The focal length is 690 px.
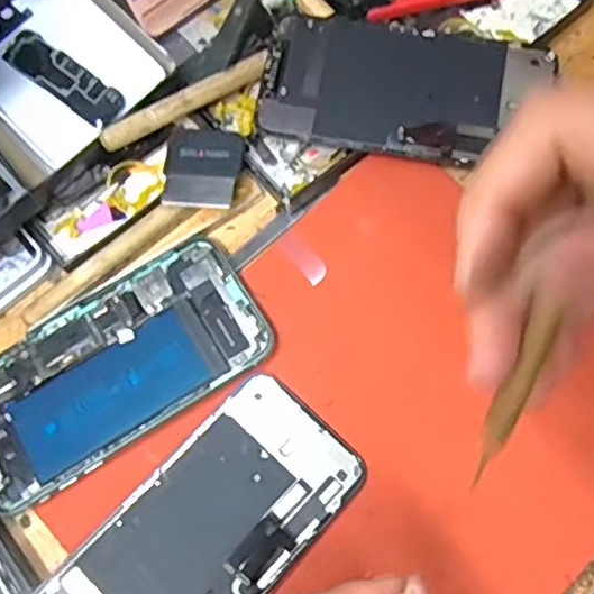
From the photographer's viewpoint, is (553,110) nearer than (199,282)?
Yes

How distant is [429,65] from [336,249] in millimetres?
105

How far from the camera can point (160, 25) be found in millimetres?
381

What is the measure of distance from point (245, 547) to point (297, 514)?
2.6 centimetres

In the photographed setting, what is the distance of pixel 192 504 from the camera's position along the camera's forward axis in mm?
305

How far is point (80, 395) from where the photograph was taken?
0.327 m

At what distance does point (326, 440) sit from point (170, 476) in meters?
0.072

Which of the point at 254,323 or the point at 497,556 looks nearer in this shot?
the point at 497,556

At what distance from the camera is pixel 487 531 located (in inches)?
11.76

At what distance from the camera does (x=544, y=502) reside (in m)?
0.301

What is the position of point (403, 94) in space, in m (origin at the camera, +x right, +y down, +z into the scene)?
(0.054, -0.101, 0.348)

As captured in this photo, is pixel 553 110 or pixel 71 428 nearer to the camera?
pixel 553 110

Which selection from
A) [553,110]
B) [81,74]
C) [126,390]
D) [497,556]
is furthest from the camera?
[81,74]

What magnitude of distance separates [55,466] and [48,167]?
147 millimetres

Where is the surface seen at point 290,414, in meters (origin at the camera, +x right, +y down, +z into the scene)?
(-0.003, 0.055, 0.319)

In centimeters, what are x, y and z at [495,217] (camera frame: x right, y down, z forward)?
(4.5, -1.8, 15.7)

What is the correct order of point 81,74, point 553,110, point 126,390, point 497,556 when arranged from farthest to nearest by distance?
point 81,74 → point 126,390 → point 497,556 → point 553,110

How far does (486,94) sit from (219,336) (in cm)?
17.9

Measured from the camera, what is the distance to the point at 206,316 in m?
0.334

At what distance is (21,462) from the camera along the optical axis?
32.2cm

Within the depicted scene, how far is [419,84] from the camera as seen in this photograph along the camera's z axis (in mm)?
349

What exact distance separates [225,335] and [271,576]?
110 mm

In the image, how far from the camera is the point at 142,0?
0.366 metres
